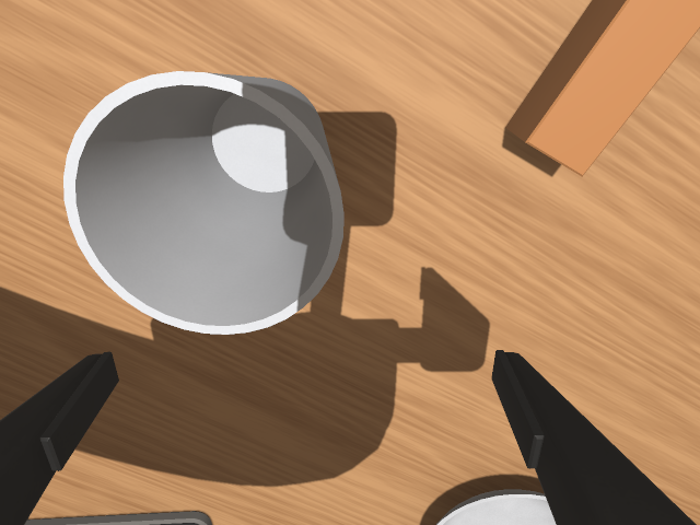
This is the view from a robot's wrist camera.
Relative to the camera, the cup located at (206, 199) sits at a depth of 192 mm.
Relative to the camera, the point at (478, 251) sits at a depth of 235 mm.
Relative to the camera, the block located at (602, 77) sits at a depth of 171 mm.
Relative to the camera, the point at (198, 10) sits at a depth of 191 mm.
Relative to the camera, the point at (116, 299) sits at a depth of 250 mm.
Relative to the camera, the point at (675, 302) sits at a depth of 245 mm.
